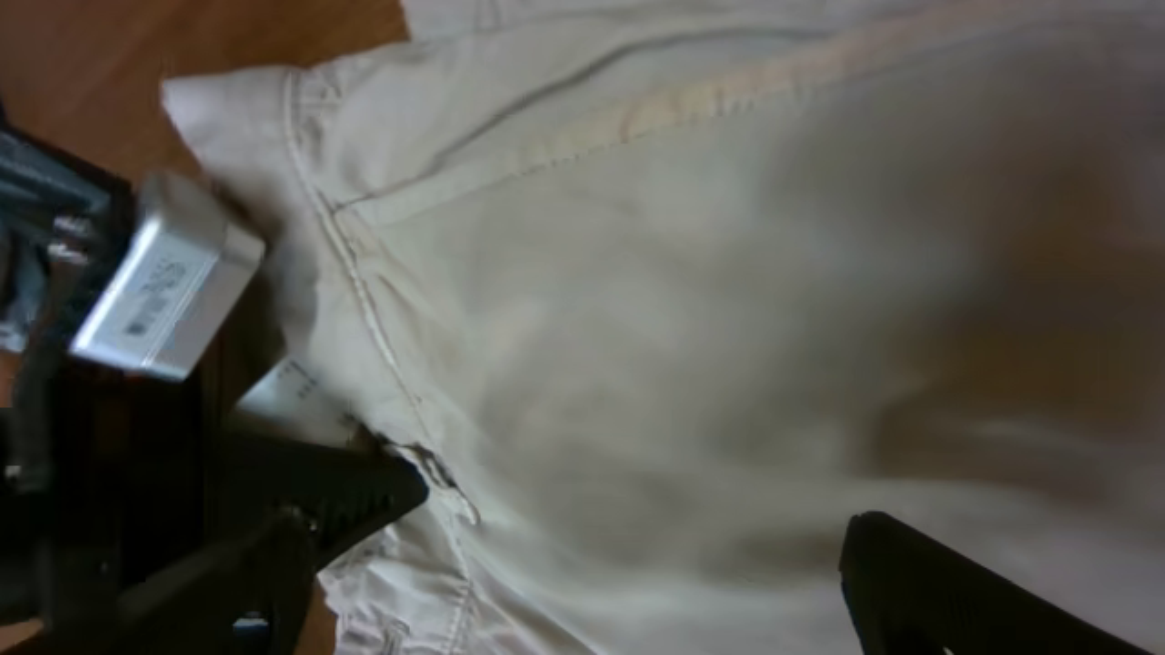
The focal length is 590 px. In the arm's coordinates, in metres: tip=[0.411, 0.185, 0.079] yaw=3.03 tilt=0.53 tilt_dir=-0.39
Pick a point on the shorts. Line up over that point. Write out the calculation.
Shorts: at (729, 310)
Going straight down, the gripper lands at: (720, 381)
Gap right in the image ≈ 0.000 m
Gap up in the image ≈ 0.019 m
Image right, in the arm's axes = (cos(yaw), sin(yaw)) = (cos(3.03), sin(3.03)) = (-0.994, 0.111)
Image up, in the arm's axes = (-sin(yaw), cos(yaw)) = (-0.111, -0.994)
Move = gap right * image right + gap up * image up = 0.000 * (-0.994, 0.111) + 0.019 * (-0.111, -0.994) = (-0.002, -0.019) m
New position = tip + move = (0.411, 0.185) + (-0.002, -0.019) = (0.409, 0.166) m
Distance to move = sqrt((-0.002)^2 + (-0.019)^2) = 0.019 m
Already lined up (within 0.02 m)? 0.019 < 0.02, so yes
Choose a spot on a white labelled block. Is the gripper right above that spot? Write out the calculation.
White labelled block: at (164, 273)
Going straight down, the gripper lands at: (720, 381)
Gap right in the image ≈ -0.108 m
Gap up in the image ≈ 0.033 m
Image right, in the arm's axes = (cos(yaw), sin(yaw)) = (cos(3.03), sin(3.03)) = (-0.994, 0.111)
Image up, in the arm's axes = (-sin(yaw), cos(yaw)) = (-0.111, -0.994)
Move = gap right * image right + gap up * image up = -0.108 * (-0.994, 0.111) + 0.033 * (-0.111, -0.994) = (0.104, -0.045) m
New position = tip + move = (0.411, 0.185) + (0.104, -0.045) = (0.515, 0.140) m
Distance to move = sqrt(0.104^2 + (-0.045)^2) = 0.113 m
Lined up (within 0.02 m)? 0.113 >= 0.02, so no
